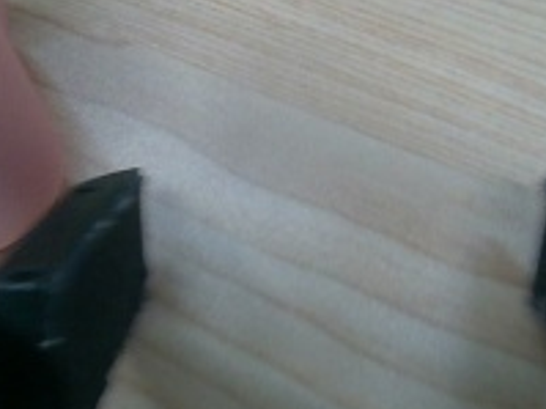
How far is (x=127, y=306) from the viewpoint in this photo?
0.085m

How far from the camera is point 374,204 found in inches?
4.43

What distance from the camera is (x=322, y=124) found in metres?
0.121

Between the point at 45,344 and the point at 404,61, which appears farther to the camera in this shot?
the point at 404,61

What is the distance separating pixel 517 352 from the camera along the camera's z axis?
0.327 ft

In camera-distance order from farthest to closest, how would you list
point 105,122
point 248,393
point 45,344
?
point 105,122
point 248,393
point 45,344

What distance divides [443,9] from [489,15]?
0.034 ft

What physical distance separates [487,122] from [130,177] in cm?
7.3

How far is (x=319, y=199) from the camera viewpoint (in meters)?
0.113

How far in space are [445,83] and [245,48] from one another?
0.143 feet

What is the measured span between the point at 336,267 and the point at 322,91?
39 mm

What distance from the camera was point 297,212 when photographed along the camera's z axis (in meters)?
0.112

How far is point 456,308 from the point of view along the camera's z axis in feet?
0.339

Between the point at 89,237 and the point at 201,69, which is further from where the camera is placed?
the point at 201,69

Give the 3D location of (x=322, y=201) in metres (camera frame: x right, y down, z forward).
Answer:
(0.009, -0.001, 0.113)

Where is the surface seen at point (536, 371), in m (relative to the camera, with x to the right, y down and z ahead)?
(0.044, 0.028, 0.098)

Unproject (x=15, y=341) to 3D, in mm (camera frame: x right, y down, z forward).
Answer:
(-27, 15, 64)

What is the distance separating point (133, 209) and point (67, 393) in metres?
0.027

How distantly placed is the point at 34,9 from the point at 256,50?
0.053 m

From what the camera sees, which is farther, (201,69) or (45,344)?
(201,69)

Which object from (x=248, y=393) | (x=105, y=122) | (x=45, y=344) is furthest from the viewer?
(x=105, y=122)

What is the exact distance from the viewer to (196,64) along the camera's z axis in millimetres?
128

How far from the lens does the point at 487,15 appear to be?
133 mm
